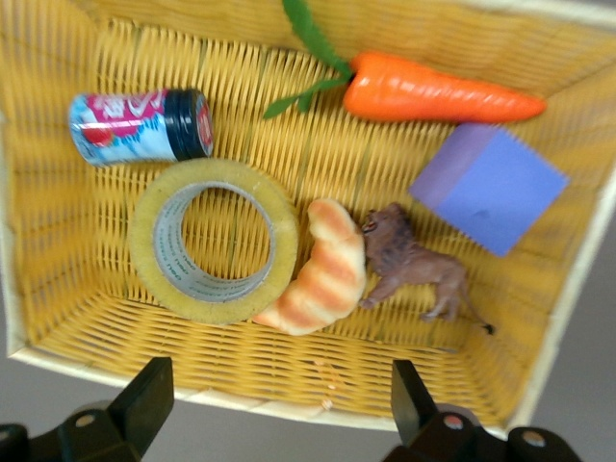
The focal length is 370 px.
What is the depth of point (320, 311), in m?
0.283
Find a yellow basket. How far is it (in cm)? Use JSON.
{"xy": [84, 320], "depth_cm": 30.2}
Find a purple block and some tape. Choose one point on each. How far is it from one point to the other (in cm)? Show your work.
Purple block: pixel (486, 183), depth ≈ 22.6 cm
Tape: pixel (202, 297), depth ≈ 25.7 cm
Offset in the image plane ≈ 19.6 cm
Depth offset = 25.7 − 22.6 = 3.1 cm
Straight-line distance = √(offset in the image plane² + depth offset²) = √(19.6² + 3.1²) = 19.8 cm
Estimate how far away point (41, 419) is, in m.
0.363
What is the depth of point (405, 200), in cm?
29.2
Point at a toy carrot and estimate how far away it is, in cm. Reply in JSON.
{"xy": [392, 89], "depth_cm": 23.7}
